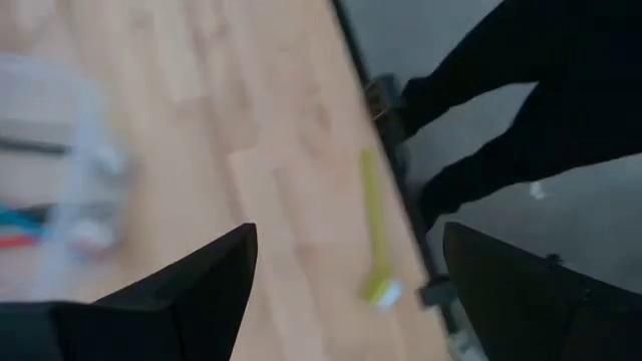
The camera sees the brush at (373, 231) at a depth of 41.8 cm.
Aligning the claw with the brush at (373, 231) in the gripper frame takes 5.3 cm to the right and 14.5 cm down.
